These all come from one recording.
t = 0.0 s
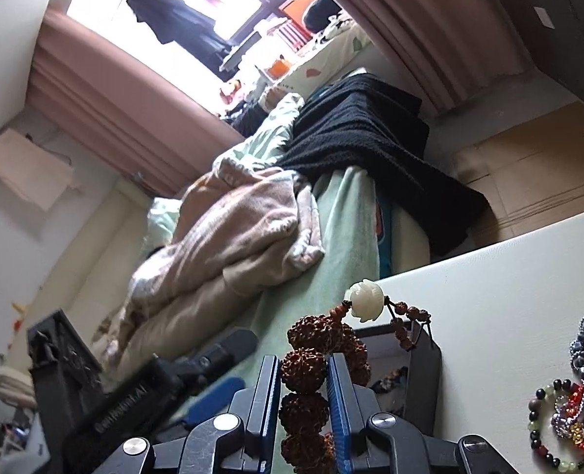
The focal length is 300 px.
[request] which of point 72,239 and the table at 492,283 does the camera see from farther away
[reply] Looks like point 72,239.
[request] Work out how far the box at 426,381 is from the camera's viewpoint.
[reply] 0.189 metres.
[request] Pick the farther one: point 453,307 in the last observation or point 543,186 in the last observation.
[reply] It's point 543,186 in the last observation.
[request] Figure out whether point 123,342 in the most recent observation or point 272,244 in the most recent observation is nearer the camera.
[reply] Should be point 272,244 in the most recent observation.
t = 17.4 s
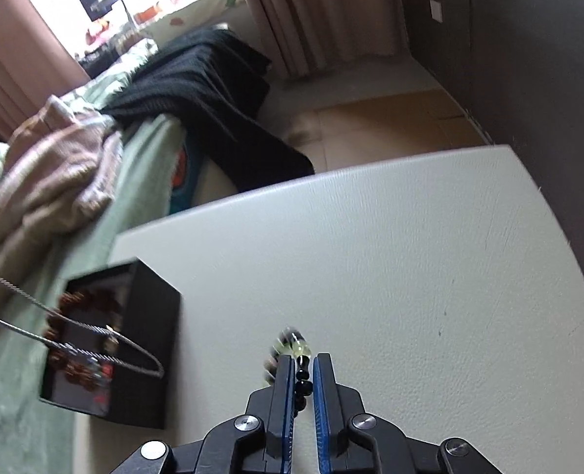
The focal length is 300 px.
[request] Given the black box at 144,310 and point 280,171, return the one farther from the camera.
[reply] Point 280,171 is more distant.
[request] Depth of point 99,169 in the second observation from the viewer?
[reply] I'd say 0.451 metres.
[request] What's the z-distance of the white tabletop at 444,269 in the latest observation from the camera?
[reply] It's about 0.184 metres away.
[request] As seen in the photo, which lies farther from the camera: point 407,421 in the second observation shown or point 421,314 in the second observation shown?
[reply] Point 421,314 in the second observation shown is the farther one.
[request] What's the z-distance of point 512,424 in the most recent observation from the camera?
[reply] I'd say 0.111 metres.
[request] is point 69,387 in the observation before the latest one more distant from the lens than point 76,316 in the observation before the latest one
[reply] No
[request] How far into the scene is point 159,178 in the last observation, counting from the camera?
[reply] Its depth is about 0.493 metres.
